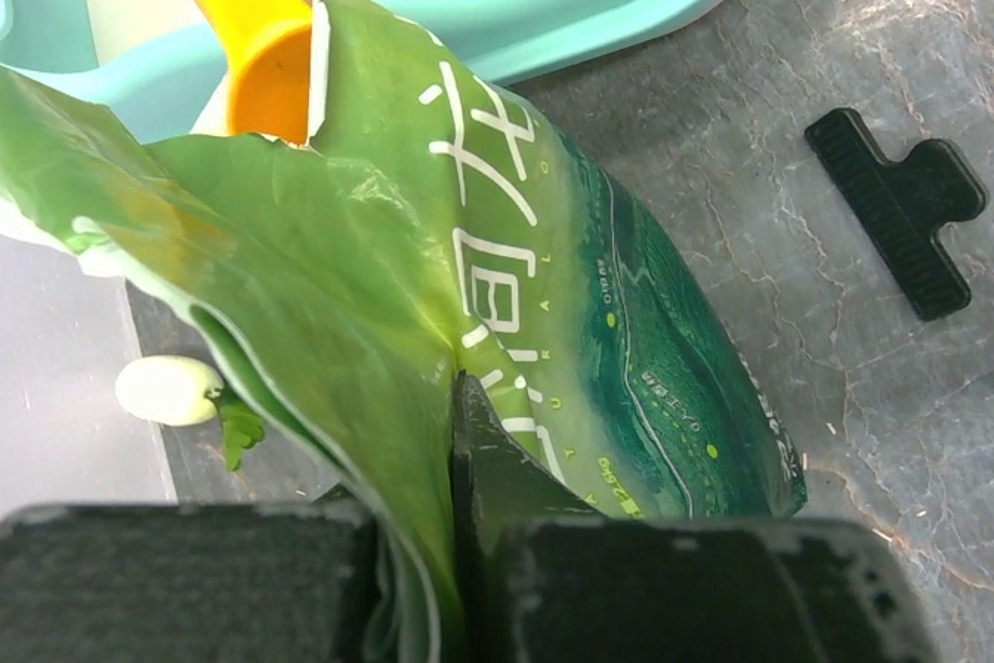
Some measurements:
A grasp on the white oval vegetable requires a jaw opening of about 58 mm.
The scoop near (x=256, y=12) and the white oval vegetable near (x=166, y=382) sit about 434 mm from each other.
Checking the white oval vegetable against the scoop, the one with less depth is the scoop.
